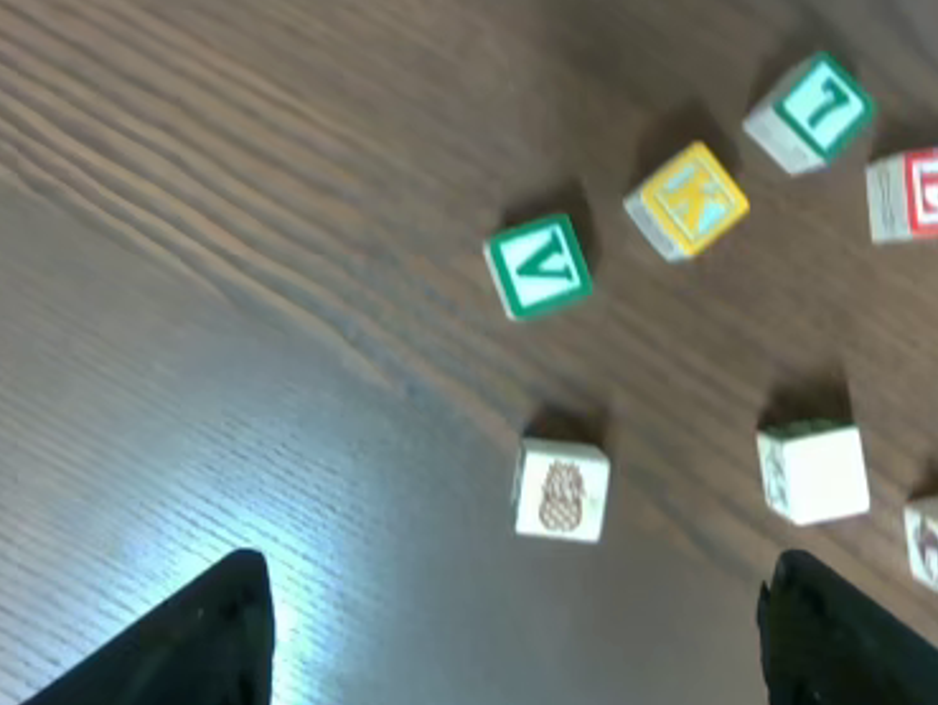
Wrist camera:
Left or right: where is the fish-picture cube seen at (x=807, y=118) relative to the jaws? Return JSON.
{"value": "right"}
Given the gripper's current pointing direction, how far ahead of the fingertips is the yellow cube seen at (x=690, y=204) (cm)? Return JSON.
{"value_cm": 21}
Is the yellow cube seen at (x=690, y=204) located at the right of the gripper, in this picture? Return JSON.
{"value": true}
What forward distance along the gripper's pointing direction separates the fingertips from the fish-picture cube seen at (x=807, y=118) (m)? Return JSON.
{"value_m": 0.23}
